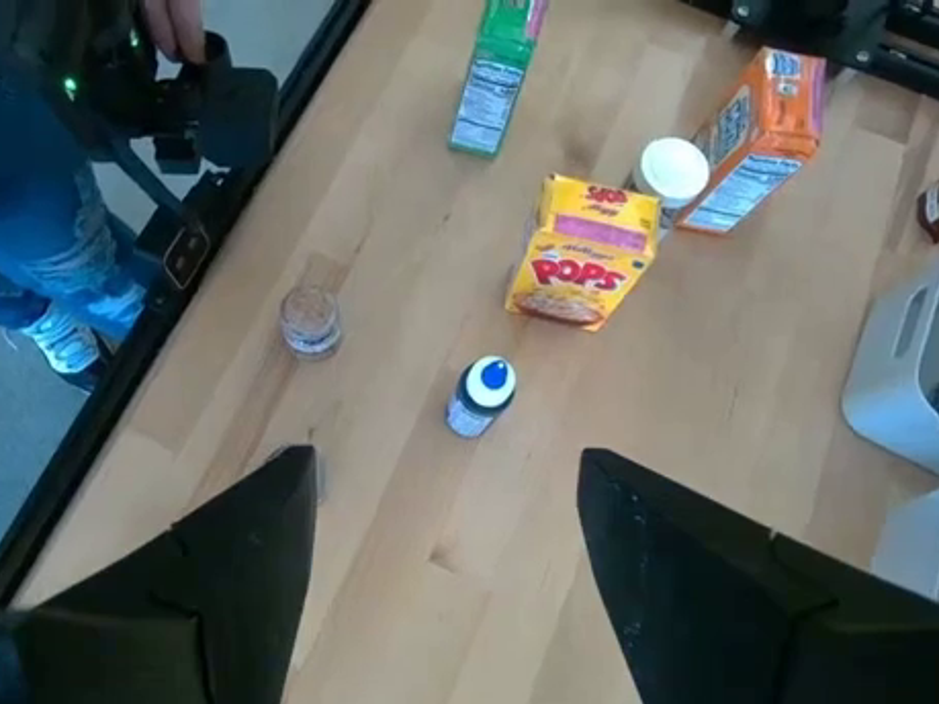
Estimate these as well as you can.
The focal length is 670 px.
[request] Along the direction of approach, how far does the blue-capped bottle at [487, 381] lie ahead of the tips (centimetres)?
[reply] ~25.8 cm
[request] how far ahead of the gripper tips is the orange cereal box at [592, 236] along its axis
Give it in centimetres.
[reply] ~29.4 cm
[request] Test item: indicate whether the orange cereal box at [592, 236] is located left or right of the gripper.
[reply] Right
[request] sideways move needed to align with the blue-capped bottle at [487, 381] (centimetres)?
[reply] 4.4 cm to the right
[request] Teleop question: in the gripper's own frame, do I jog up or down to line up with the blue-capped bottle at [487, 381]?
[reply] Down
